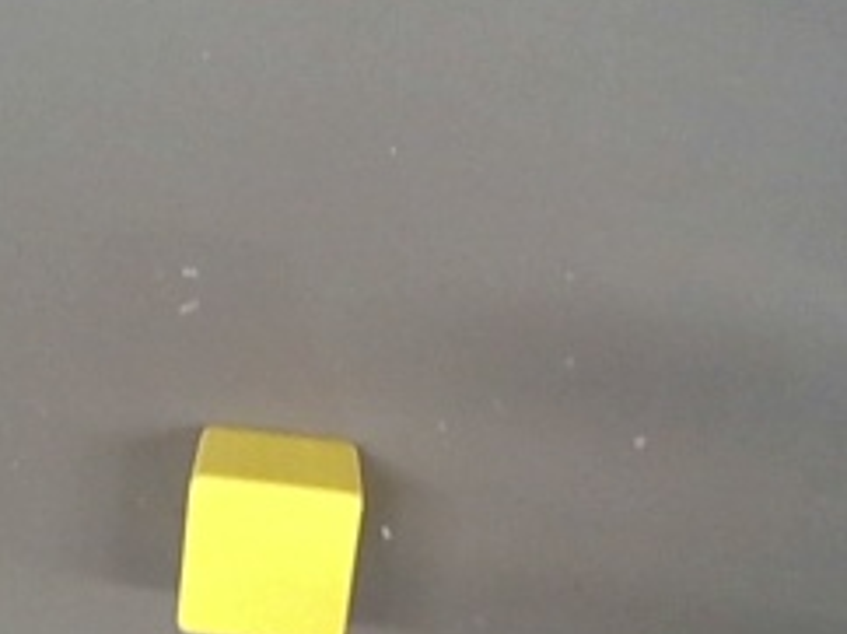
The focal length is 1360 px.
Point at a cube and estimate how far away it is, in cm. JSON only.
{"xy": [271, 537], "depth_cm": 39.0}
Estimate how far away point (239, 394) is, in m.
0.43
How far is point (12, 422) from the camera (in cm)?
43.1
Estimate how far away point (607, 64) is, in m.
0.40
